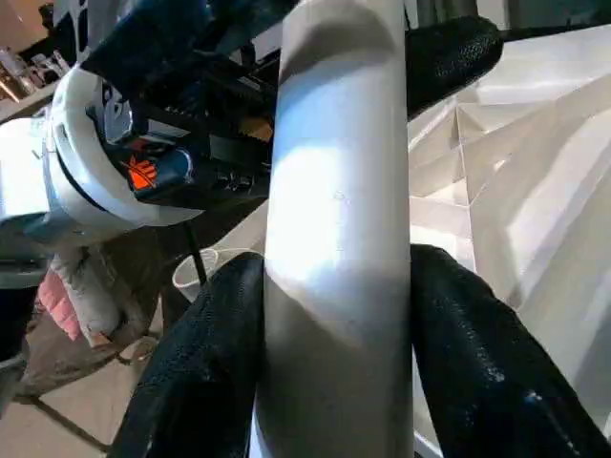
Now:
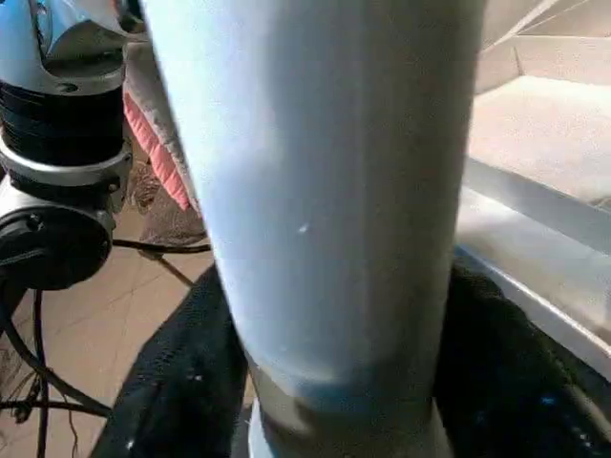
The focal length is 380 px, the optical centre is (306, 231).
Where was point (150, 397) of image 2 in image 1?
on the gripper
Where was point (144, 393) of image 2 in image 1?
on the gripper
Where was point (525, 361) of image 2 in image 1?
on the gripper
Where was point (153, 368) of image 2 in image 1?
on the gripper
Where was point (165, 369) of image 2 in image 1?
on the gripper
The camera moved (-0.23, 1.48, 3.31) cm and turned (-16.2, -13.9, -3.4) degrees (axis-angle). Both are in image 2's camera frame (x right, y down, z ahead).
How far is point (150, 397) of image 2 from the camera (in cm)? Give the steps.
Same point in image 1: it moves with the camera, so can't triangulate
Depth by eye: about 6.0 cm
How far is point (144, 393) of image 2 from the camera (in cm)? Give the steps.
Same point in image 1: it moves with the camera, so can't triangulate
Depth by eye: about 6.1 cm
